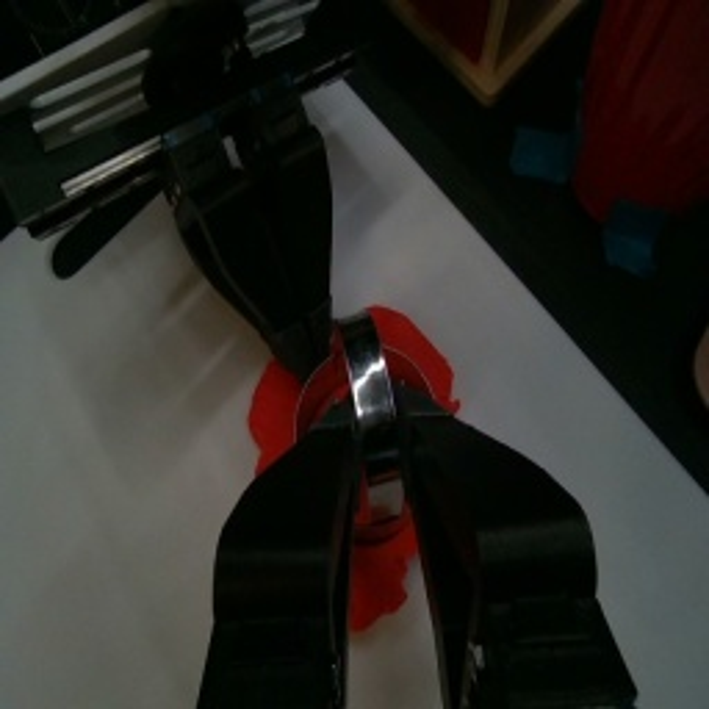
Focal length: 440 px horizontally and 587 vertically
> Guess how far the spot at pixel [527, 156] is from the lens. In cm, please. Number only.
21.4
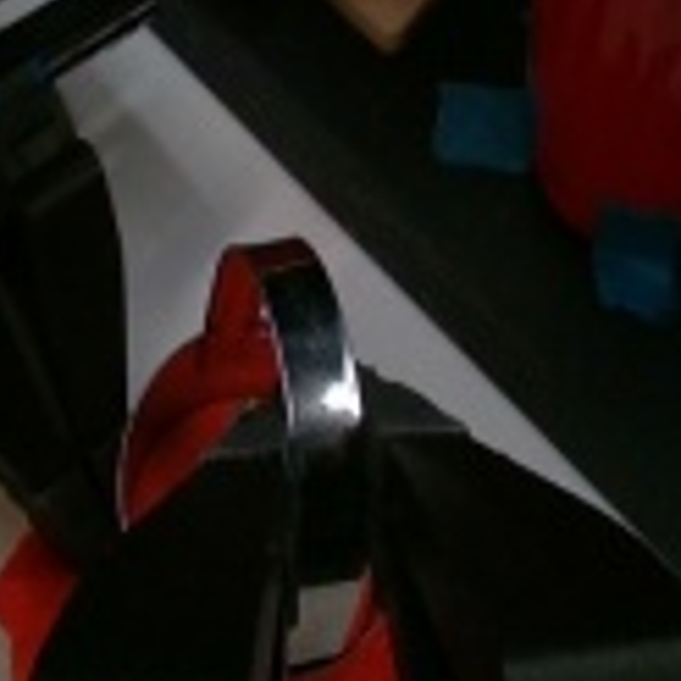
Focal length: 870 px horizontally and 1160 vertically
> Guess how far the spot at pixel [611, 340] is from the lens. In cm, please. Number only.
23.6
